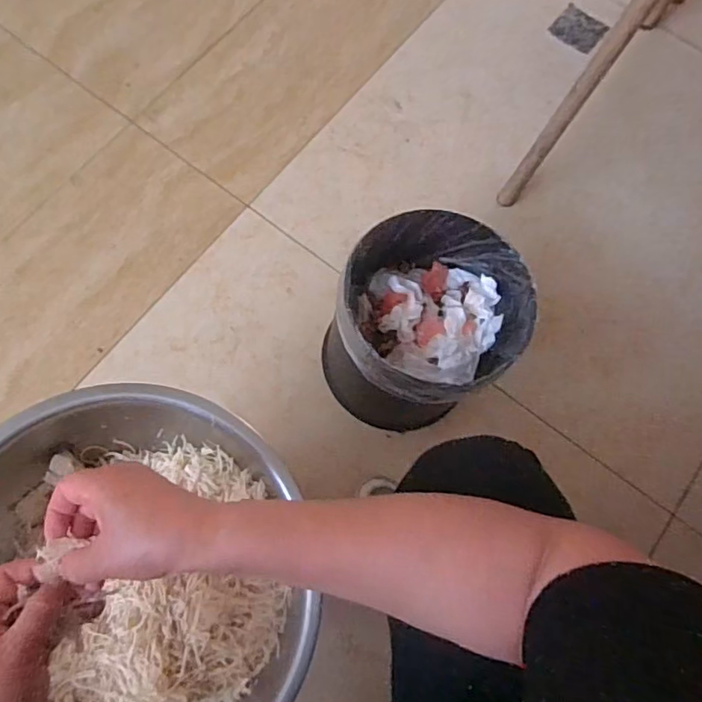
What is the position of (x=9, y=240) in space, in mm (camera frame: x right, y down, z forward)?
(-564, -182, 866)

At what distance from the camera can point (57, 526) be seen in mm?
355

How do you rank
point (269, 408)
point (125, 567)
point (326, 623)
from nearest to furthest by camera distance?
point (125, 567) < point (326, 623) < point (269, 408)

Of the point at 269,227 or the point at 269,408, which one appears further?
the point at 269,227

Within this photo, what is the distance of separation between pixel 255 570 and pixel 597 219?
0.93 metres

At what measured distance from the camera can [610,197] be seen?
1.05m

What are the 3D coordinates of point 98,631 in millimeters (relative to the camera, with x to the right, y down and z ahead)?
(-232, 258, 483)

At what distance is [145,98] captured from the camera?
995mm

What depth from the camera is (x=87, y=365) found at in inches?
32.39

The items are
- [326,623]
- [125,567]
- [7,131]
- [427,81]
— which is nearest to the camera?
[125,567]

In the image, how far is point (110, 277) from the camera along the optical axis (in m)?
0.88

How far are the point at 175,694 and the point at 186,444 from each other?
0.735 ft

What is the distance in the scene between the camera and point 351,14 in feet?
3.60

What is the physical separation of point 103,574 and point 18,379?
605mm

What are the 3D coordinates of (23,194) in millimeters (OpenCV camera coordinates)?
(-556, -264, 895)

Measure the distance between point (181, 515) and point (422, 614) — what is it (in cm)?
15.0

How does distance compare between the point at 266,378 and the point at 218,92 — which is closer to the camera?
the point at 266,378

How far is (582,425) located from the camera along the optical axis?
910mm

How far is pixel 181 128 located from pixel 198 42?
7.78 inches

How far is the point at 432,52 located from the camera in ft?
3.59

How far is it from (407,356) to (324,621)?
388 millimetres

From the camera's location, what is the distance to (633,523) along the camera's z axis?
0.87 m

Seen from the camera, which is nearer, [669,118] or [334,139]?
[334,139]
